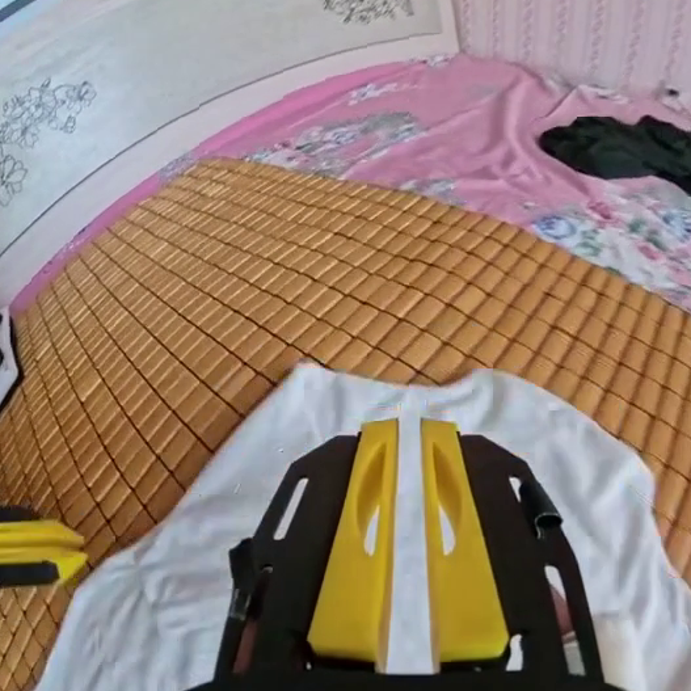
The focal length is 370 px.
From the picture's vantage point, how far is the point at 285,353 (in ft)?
1.23

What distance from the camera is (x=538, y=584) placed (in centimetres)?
5.3

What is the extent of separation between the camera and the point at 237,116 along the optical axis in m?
0.95

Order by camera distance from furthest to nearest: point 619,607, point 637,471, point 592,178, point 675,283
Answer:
point 592,178, point 675,283, point 637,471, point 619,607

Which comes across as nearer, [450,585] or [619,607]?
[450,585]

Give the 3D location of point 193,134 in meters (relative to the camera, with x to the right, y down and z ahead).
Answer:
(-0.417, -0.571, 0.891)

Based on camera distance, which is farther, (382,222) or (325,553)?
(382,222)

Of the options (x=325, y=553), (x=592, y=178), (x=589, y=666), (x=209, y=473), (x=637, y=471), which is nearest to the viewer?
(x=589, y=666)

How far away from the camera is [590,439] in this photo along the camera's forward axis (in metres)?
0.24

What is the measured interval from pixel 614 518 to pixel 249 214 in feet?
2.09

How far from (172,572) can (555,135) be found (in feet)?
2.88

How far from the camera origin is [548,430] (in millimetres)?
254

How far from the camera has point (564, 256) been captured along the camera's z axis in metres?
0.40

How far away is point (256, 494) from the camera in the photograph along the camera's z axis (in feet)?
0.89

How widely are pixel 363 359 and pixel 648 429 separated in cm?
26.9

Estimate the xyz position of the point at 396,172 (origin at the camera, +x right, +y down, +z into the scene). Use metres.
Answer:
(0.077, -0.297, 0.601)

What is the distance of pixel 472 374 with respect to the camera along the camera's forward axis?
0.31 m

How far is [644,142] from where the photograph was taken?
0.53 metres

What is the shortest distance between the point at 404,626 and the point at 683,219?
691 millimetres

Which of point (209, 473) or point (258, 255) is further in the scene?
point (258, 255)

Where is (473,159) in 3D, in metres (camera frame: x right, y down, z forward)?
(0.211, -0.338, 0.595)

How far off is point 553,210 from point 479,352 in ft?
0.99

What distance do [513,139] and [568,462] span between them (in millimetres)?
658
